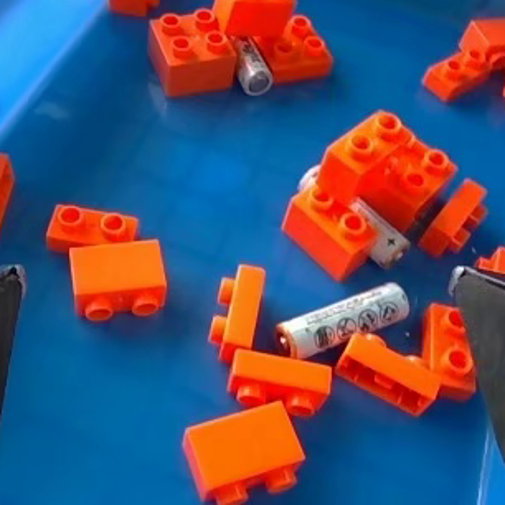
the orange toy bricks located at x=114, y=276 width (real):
2.9 cm.
